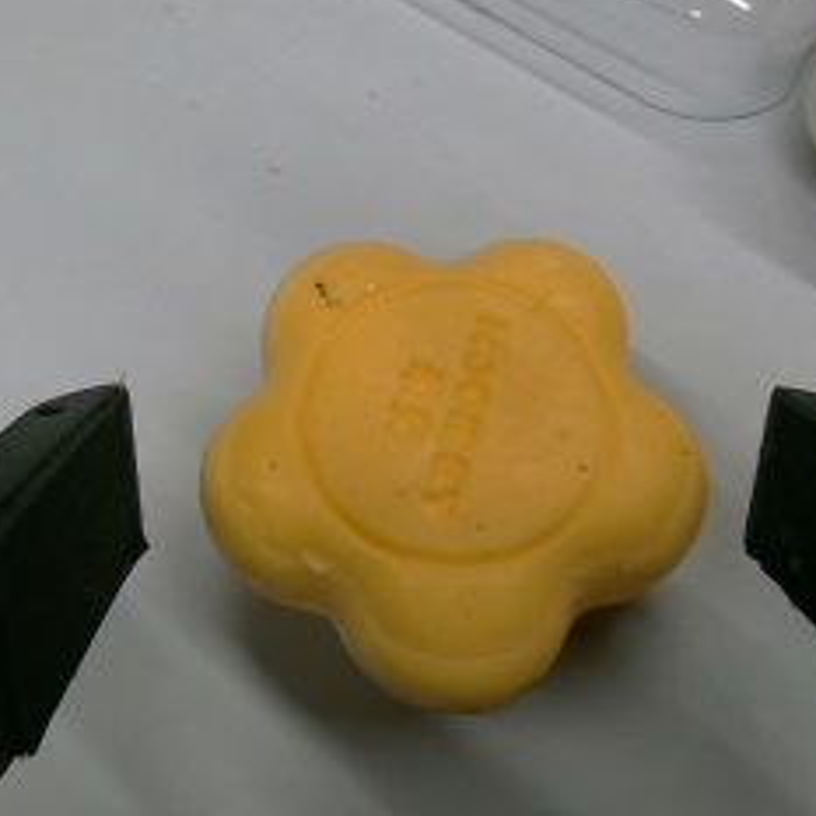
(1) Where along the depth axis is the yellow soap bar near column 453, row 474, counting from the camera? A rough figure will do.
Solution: ~4 in
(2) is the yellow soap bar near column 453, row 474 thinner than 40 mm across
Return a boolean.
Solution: false
